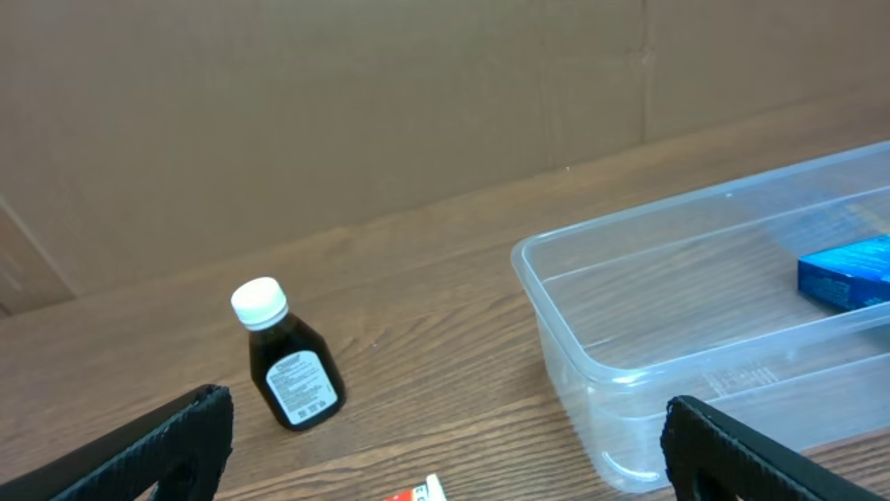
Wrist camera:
Relative to the container at (677, 315), is the white cap at (257, 298) on the left or the right in the image? left
In terms of width, is the white cap at (257, 298) larger than 2 inches? Return a boolean. false
